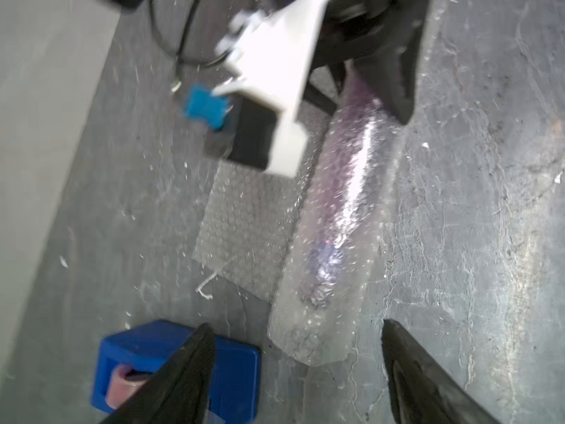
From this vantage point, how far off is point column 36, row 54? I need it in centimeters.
41.7 cm
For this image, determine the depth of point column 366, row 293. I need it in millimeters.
209 mm
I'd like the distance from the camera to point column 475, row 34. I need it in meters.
0.193 m
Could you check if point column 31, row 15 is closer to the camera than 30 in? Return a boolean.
true
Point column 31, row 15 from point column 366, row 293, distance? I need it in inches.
25.2 in
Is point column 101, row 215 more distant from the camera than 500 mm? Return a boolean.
false
